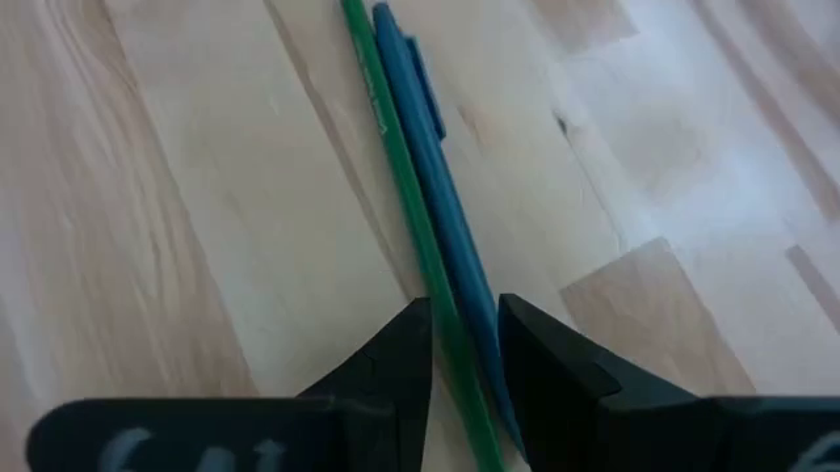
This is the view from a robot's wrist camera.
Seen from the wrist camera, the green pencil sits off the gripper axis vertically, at 0.4 centimeters down.
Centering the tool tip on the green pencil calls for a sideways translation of 0.3 centimeters to the left.
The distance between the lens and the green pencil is 11.0 centimeters.
